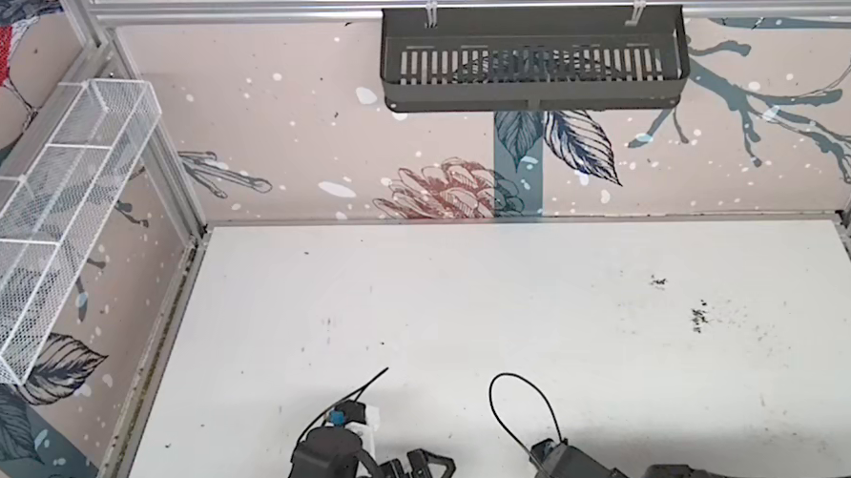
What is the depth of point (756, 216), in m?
1.29
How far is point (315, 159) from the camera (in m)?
1.20
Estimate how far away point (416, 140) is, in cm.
118.0
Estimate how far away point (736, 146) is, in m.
1.19
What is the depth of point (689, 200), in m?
1.27
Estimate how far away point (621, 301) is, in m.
1.13
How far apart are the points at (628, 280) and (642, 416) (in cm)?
26.2
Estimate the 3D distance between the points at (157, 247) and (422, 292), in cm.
47.3
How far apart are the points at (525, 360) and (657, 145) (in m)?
0.44
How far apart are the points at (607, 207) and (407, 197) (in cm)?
36.6
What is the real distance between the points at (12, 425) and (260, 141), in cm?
56.0
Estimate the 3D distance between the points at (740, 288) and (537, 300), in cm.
34.0
